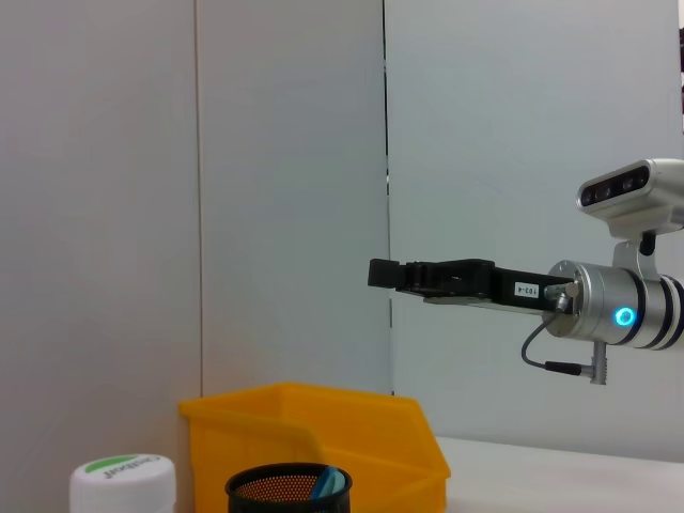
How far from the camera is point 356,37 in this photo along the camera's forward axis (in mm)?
933

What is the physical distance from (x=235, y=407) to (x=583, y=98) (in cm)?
60.3

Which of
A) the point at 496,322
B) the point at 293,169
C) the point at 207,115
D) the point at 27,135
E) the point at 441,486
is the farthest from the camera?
the point at 496,322

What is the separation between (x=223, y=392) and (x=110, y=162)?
26.3 centimetres

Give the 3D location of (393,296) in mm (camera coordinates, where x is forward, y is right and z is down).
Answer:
(998, 91, 58)

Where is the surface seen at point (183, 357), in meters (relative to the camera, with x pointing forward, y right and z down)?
(0.632, -0.147, 0.096)

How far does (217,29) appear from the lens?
2.251ft

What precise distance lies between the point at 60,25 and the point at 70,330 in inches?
9.68

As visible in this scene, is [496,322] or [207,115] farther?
[496,322]

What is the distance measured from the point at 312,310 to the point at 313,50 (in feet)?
1.09

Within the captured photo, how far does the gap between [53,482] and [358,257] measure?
0.51 meters

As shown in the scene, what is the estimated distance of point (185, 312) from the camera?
63.7cm

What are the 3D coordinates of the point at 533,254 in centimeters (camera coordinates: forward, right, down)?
(90.2, 27.5, -0.5)

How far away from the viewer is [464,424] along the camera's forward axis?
94.7cm

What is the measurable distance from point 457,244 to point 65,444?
23.90 inches

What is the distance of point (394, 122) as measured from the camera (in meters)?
1.00

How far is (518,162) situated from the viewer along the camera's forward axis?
91.3 cm

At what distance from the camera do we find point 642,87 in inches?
33.16

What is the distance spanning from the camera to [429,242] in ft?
3.20

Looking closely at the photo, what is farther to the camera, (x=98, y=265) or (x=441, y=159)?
(x=441, y=159)

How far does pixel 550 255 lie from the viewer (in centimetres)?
89.1

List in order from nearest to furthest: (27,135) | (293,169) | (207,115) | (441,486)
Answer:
(27,135) < (441,486) < (207,115) < (293,169)

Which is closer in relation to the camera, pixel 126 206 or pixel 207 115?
pixel 126 206
